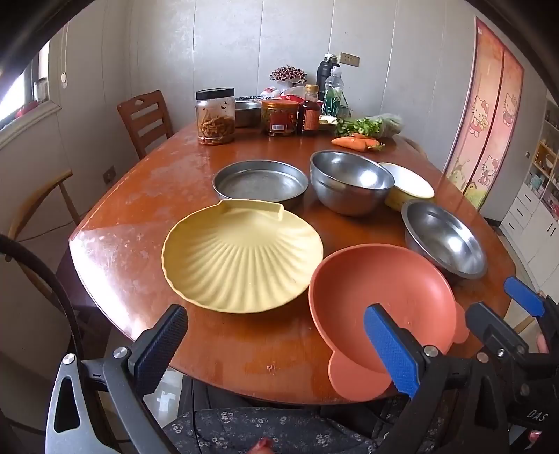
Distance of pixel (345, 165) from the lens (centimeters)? Around 29.5 centimeters.
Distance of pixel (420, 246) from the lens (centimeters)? Around 18.7 centimeters.
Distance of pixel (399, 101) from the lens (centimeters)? Around 100.5 centimeters.
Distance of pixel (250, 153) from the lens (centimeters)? Around 42.0 centimeters.
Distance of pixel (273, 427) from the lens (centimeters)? Around 19.4 centimeters.
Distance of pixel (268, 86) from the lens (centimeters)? Around 100.9 centimeters.
